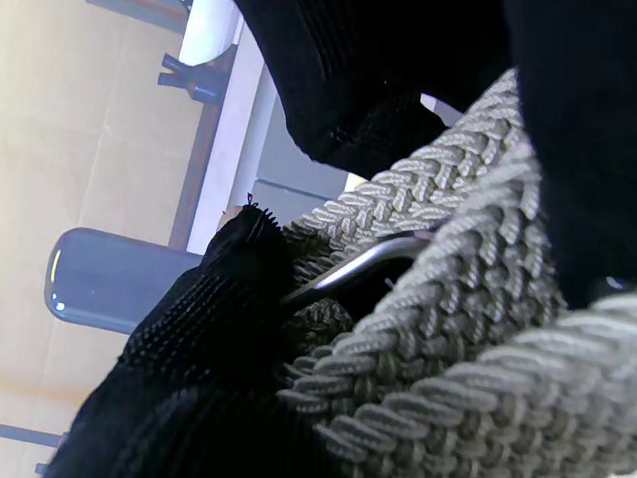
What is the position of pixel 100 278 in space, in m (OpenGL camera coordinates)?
(-0.194, -0.036, -0.372)

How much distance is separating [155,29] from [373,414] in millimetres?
411

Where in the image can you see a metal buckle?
(368, 259)

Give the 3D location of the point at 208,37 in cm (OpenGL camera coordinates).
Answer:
(-10.0, 18.3, -38.7)

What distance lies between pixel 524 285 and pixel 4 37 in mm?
453

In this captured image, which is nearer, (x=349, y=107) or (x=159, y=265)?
(x=349, y=107)

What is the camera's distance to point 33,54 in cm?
36.0

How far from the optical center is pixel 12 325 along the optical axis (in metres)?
0.36

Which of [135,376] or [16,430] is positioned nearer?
[135,376]

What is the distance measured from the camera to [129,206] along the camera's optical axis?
0.38m

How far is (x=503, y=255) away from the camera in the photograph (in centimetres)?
6.1

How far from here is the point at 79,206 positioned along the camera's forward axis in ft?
1.21

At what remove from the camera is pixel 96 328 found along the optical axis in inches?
14.73

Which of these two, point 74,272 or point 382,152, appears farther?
point 74,272

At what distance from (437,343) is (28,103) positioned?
1.376 ft

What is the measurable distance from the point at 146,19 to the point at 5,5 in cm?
11.4

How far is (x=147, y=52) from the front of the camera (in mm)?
377

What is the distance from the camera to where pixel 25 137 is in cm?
36.0
